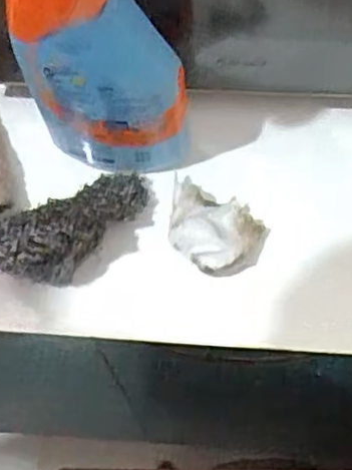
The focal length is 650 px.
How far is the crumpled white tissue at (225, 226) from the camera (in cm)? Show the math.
Opposite edges: (170, 212), (260, 254)
Actual span: about 6.5 cm
Apparent span = sqrt((260 - 170)^2 + (254 - 212)^2) = 99 px
Depth = focal length * actual span / apparent span = 650 * 6.5 / 99 = 42.7 cm
